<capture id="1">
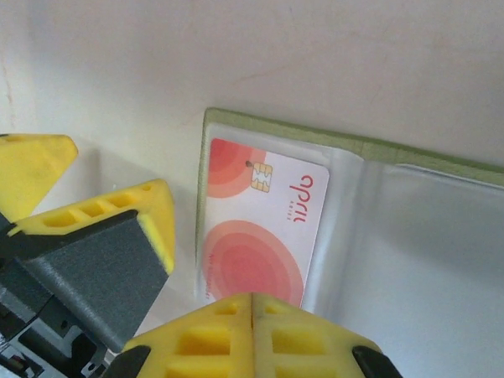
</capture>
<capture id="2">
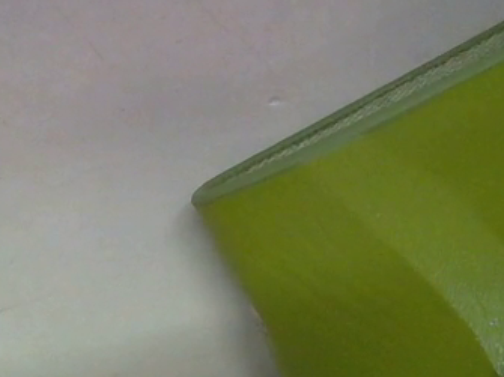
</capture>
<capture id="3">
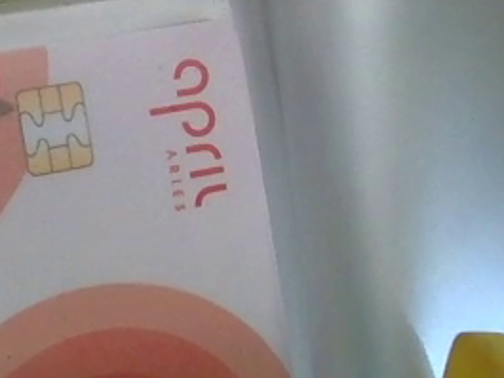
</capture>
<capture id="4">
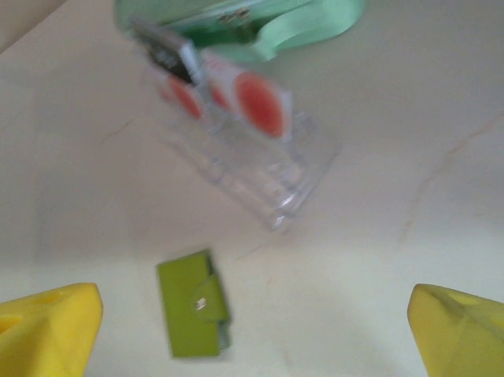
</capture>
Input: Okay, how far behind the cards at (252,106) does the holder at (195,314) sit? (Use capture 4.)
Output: About 3.9 inches
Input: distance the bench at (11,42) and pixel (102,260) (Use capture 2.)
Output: About 1.6 inches
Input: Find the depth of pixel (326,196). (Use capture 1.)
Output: About 4.9 inches
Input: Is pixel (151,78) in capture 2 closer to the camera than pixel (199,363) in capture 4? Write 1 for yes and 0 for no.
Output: 1
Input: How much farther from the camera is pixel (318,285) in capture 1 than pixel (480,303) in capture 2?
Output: 1.6 inches
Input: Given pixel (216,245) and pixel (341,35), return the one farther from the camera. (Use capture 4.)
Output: Pixel (216,245)
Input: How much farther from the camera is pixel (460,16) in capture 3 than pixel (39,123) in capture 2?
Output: 1.1 inches
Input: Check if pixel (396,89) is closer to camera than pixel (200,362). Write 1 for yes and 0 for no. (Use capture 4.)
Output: 1
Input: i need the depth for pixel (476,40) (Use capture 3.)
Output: About 4.9 inches
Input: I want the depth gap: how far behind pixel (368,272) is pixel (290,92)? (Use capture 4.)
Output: About 2.1 inches
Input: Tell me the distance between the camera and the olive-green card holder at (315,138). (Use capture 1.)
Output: About 4.9 inches
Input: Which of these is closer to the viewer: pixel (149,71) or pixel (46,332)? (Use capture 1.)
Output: Pixel (46,332)
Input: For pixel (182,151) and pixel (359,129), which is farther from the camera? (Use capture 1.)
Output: Pixel (182,151)
